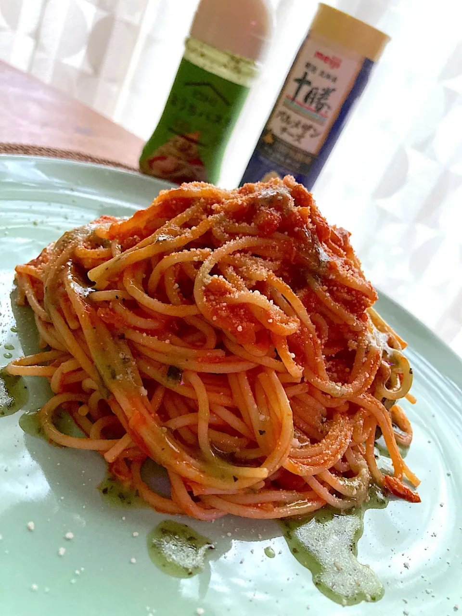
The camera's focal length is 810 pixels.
**How far back from the lens is the basil sauce puddle seen at 336,551? Measure in centimeters. Tell me briefly.**
Roughly 26.9 cm from the viewpoint.

**How far is the green bottle label seen at 198,115 away from the basil sauce puddle seen at 336,551? Measure in centimeters. Tell me briefly.**
About 23.7 cm, straight-line.

**How far does the blue shaker label seen at 308,111 lie from the point of view of this shot? Measure in centimeters. Tell me briefly.**
About 41.0 cm from the camera.

**Let me know whether the green bottle label seen at 198,115 is farther from the camera than 20 cm. Answer yes or no.**
Yes

